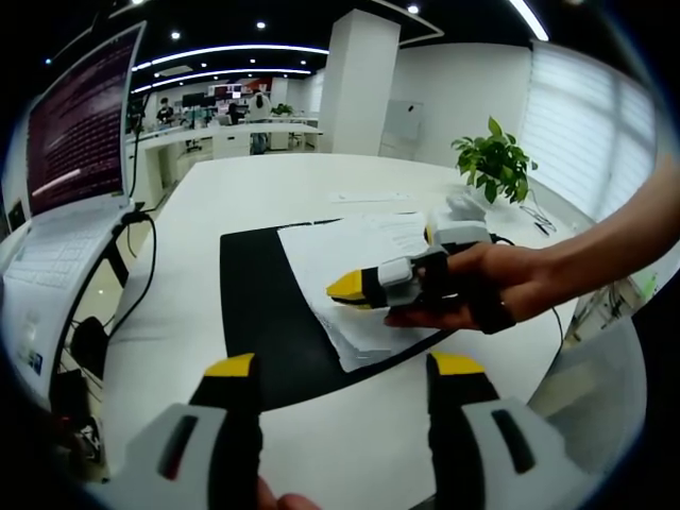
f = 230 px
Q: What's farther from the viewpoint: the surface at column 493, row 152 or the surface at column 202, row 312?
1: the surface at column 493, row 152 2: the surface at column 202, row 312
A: 1
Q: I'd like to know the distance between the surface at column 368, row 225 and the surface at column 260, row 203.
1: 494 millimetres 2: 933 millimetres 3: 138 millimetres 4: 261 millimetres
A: 4
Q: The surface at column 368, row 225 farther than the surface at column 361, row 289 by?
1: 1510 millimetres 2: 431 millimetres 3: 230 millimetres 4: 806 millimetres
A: 3
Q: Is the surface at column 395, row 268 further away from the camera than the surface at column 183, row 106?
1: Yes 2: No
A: 2
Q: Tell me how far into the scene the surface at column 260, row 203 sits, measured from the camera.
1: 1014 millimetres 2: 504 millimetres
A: 2
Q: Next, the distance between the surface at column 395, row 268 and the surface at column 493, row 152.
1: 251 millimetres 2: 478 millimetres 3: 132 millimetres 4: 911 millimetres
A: 4
